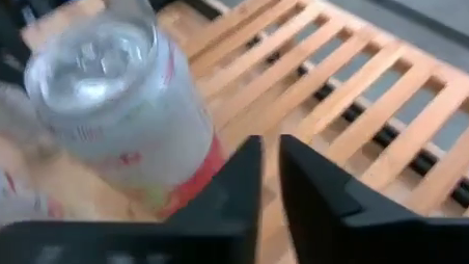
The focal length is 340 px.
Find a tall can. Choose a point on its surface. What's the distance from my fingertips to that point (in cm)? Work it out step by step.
Where the fingertips would meet: at (277, 152), depth ≈ 10.9 cm
Tall can: at (115, 96), depth ≈ 12.0 cm
Ahead = object depth − fingertip depth = 12.0 − 10.9 = 1.1 cm
Right of the fingertips ≈ -5.6 cm
Down from the fingertips ≈ -1.8 cm
Straight-line distance = √(ahead² + right² + down²) = √(1.1² + (-5.6)² + (-1.8)²) = 6.0 cm
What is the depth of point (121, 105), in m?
0.121
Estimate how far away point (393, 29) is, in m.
1.617
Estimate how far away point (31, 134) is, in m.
0.421
